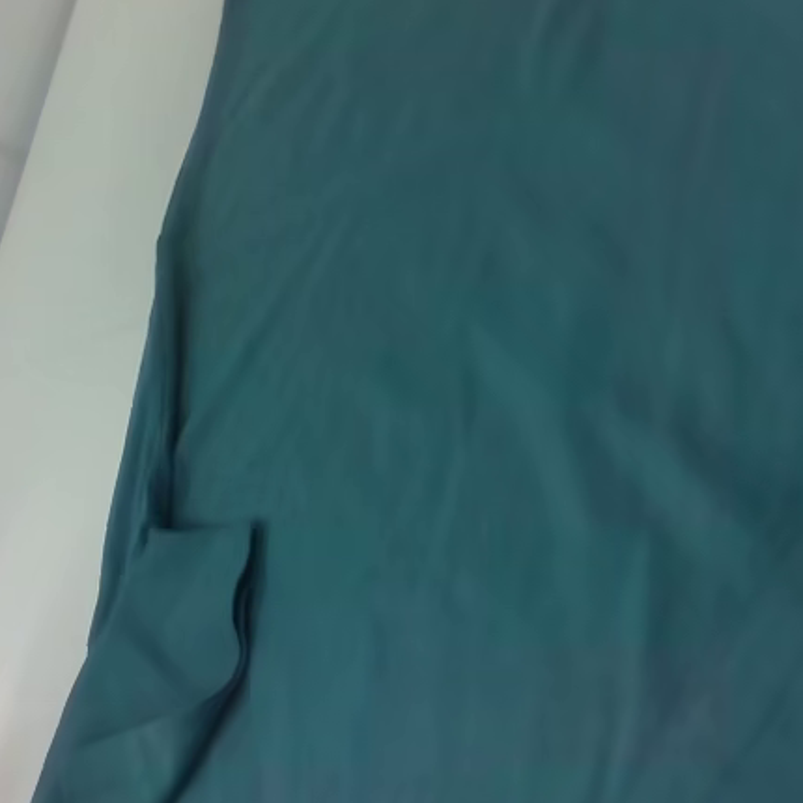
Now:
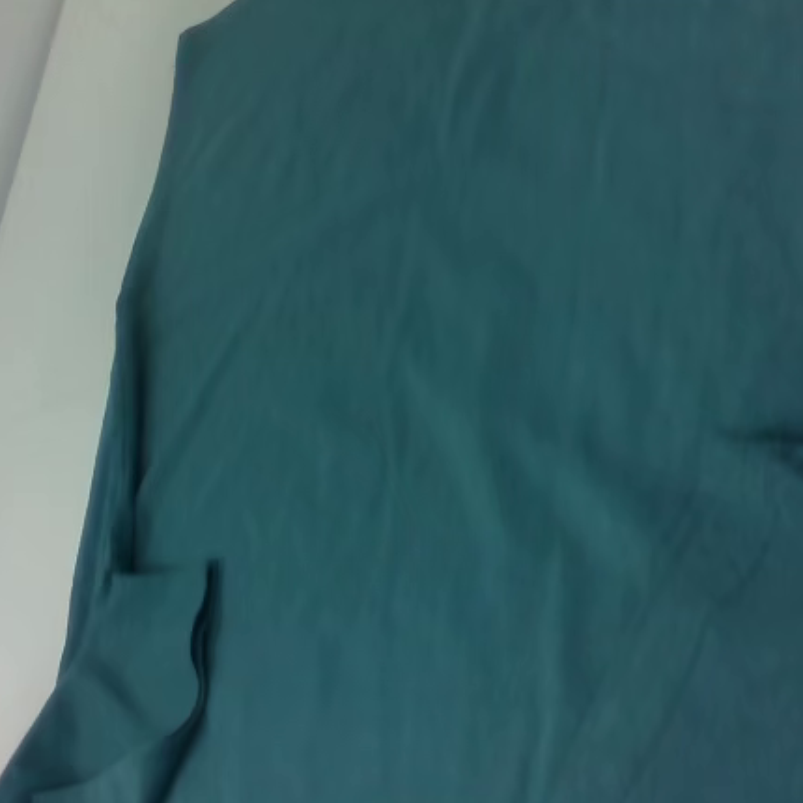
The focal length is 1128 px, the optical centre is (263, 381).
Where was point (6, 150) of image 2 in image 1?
[36, 75]
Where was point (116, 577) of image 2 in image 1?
[153, 533]
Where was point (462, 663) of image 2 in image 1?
[532, 652]
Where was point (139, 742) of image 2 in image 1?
[175, 704]
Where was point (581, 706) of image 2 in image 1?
[667, 709]
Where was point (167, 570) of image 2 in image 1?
[207, 528]
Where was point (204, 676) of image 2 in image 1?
[246, 642]
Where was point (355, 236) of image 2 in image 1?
[421, 189]
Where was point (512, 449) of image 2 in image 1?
[595, 429]
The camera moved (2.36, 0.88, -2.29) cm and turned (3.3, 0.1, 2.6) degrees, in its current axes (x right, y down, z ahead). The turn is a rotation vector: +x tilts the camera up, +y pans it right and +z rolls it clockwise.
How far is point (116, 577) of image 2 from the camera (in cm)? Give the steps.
Match in image 1: (153, 533)
Lens distortion: small
Corrected for the turn = (153, 533) rotated by (-3.3, -0.1, -2.6) degrees = (159, 605)
Shift in x = 159 - 116 = 43 px
Pixels from centre = 159 - 263 = -104 px
Depth = (focal length * move right - pixels from centre * move ahead) / shift = (1128 * 2.36 - (-104) * (-2.29)) / 43 = (2662.08 - 238.16) / 43 = 2423.92 / 43 = 56.4 cm
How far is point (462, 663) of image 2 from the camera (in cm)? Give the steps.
Match in image 1: (532, 652)
Lens distortion: small
Corrected for the turn = (532, 652) rotated by (-3.3, -0.1, -2.6) degrees = (548, 709)
Shift in x = 548 - 462 = 86 px
Pixels from centre = 548 - 263 = 285 px
Depth = (focal length * move right - pixels from centre * move ahead) / shift = (1128 * 2.36 - 285 * (-2.29)) / 86 = (2662.08 - (-652.65)) / 86 = 3314.73 / 86 = 38.5 cm
